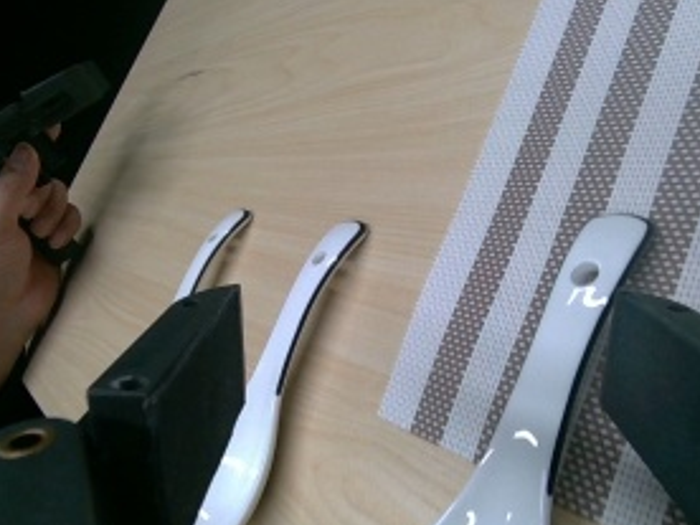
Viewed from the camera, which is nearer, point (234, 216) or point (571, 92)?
point (571, 92)

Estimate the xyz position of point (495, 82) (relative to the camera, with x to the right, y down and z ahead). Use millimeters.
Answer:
(51, -62, 191)

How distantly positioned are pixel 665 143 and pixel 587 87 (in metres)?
0.034

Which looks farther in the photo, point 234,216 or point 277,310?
point 234,216

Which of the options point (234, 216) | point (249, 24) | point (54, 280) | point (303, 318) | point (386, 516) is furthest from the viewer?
point (54, 280)

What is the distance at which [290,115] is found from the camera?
287 millimetres

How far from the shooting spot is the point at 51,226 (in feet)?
1.340

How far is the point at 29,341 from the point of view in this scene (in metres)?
0.425

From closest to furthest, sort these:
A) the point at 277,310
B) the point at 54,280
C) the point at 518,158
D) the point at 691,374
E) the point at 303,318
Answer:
the point at 691,374
the point at 518,158
the point at 303,318
the point at 277,310
the point at 54,280

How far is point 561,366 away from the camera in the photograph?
120mm

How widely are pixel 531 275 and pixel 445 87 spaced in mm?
93

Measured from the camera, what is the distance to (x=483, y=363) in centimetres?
14.7

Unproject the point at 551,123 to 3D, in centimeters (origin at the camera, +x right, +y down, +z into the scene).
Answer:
(6.1, -4.2, 16.6)

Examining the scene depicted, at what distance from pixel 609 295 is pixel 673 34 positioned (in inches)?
3.23

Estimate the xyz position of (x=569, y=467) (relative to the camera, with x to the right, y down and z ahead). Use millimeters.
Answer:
(50, 46, 121)

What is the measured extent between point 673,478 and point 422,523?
79 millimetres

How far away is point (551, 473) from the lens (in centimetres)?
11.3

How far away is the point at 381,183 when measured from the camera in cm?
21.2

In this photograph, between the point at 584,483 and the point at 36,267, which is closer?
the point at 584,483

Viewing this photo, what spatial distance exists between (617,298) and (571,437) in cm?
4.7

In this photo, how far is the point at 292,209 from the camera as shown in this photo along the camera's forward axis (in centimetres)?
24.8

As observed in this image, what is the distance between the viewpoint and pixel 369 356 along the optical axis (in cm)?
17.9

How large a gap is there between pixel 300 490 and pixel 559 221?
4.51 inches
